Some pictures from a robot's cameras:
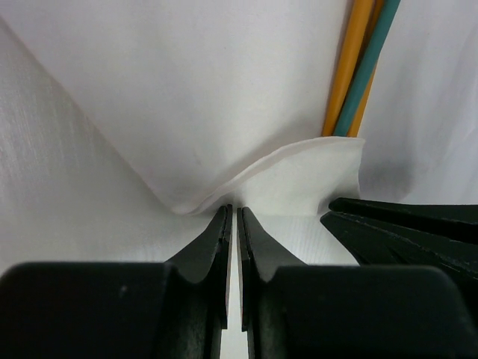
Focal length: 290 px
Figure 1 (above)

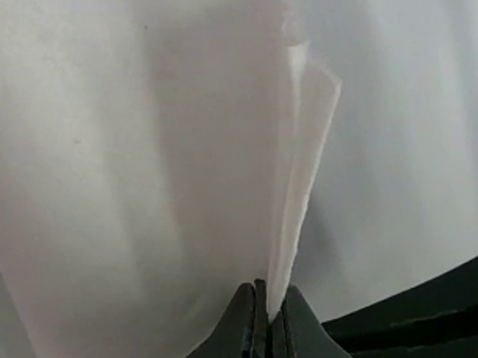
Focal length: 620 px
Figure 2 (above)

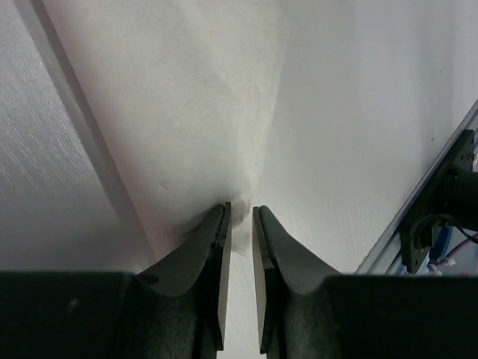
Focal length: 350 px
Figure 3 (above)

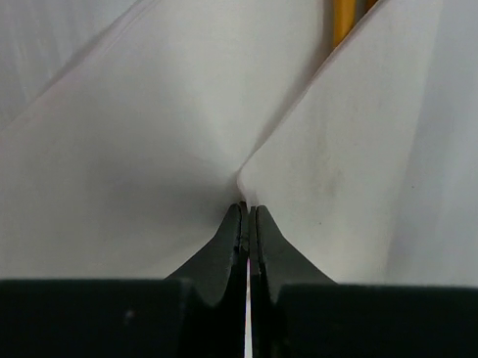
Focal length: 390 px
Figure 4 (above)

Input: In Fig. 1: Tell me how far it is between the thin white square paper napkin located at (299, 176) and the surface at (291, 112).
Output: 3.4 centimetres.
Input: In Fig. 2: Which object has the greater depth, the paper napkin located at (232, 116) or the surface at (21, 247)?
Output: The paper napkin located at (232, 116).
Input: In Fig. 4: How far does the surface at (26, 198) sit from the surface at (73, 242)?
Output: 2.1 centimetres.
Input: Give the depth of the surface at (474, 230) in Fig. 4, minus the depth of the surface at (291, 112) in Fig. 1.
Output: 11.1 centimetres.
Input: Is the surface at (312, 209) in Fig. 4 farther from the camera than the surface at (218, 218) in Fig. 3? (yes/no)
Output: Yes.
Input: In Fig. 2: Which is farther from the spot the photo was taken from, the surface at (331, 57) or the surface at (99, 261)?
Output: The surface at (331, 57).
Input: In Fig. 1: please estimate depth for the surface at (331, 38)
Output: 13.5 centimetres.
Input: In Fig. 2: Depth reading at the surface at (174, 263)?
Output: 16.4 centimetres.
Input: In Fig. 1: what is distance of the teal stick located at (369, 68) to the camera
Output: 13.8 centimetres.
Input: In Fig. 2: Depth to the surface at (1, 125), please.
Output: 13.9 centimetres.
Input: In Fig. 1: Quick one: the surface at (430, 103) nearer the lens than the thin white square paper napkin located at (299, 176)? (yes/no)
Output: No.
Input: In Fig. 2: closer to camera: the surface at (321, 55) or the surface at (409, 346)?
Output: The surface at (409, 346).
